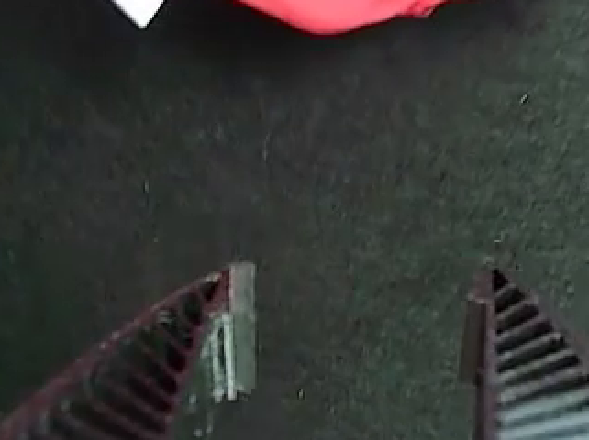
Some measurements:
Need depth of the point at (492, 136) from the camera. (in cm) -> Roughly 19.2 centimetres.
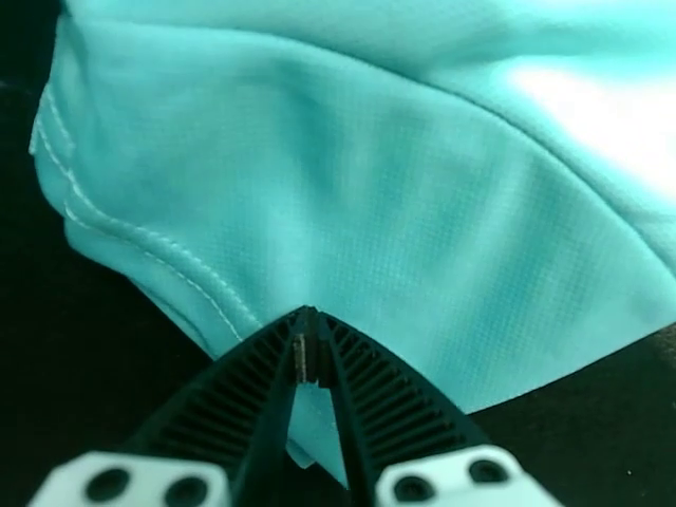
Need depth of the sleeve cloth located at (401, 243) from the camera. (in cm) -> Roughly 12.8 centimetres.
